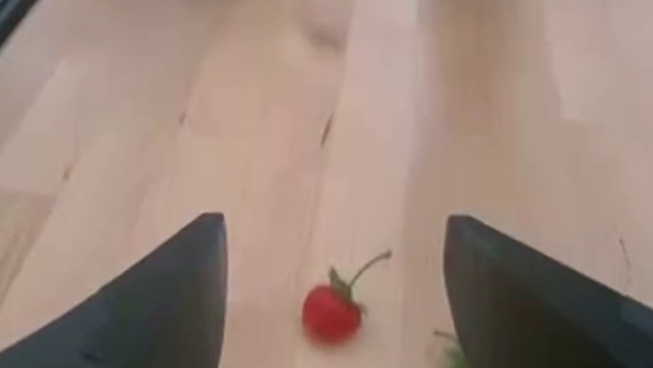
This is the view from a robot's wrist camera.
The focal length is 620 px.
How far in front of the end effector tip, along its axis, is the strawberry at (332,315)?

0.141 meters.

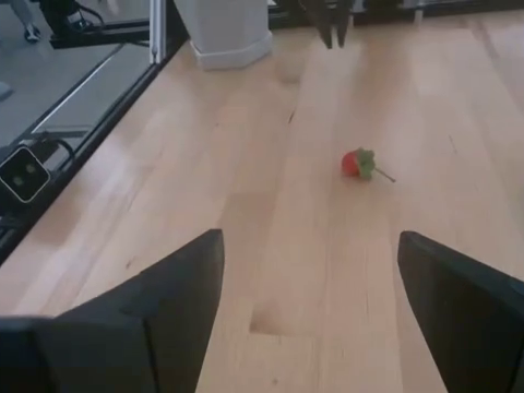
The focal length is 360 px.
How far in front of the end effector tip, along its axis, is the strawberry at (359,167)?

0.213 meters.

